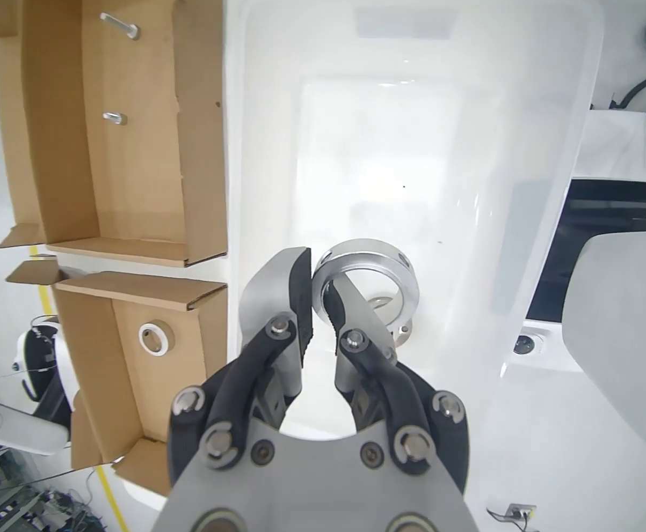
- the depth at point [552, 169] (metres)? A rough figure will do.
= 0.21
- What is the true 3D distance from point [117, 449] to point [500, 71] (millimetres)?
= 689
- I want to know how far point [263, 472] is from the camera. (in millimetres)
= 54
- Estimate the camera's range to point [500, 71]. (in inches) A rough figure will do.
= 8
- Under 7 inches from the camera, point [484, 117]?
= No
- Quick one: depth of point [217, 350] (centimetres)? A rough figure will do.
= 29
